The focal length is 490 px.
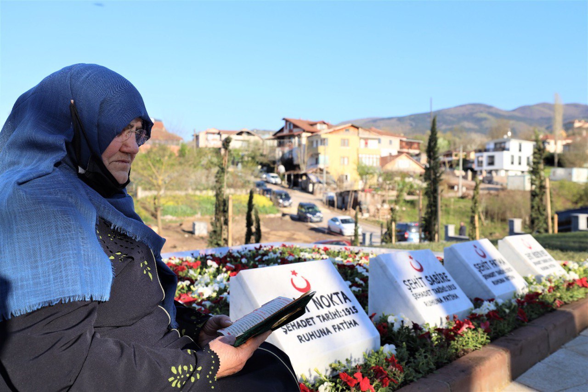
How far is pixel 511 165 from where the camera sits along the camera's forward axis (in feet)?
224

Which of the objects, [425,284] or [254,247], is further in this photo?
[254,247]

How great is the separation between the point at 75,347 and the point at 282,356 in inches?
36.2

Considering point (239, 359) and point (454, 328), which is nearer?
point (239, 359)

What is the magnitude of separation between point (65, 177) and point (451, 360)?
111 inches

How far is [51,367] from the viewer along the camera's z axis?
1324 millimetres

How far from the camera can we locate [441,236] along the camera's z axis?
23828mm

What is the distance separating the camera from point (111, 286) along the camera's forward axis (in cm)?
161

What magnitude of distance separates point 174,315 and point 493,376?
92.9 inches

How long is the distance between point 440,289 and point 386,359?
50.6 inches

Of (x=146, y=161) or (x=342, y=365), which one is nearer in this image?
(x=342, y=365)

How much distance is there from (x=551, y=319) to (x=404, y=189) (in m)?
41.1

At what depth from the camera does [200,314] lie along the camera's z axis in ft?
7.55

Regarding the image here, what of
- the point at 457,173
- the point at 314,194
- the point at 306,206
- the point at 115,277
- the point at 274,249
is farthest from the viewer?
the point at 457,173

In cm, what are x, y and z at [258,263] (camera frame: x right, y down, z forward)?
(-49, 93, 673)

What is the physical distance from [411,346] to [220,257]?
405 centimetres

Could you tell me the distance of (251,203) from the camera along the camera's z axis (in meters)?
15.9

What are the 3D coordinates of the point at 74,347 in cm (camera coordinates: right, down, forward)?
(-61, 42, 136)

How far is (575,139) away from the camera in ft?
230

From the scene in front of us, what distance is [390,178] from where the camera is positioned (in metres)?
46.1

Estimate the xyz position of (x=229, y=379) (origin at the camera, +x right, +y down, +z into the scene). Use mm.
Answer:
(-228, 649, 1720)

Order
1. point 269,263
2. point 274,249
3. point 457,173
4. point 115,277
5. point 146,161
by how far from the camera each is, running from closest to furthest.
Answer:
1. point 115,277
2. point 269,263
3. point 274,249
4. point 146,161
5. point 457,173

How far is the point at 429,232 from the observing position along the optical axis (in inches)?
706
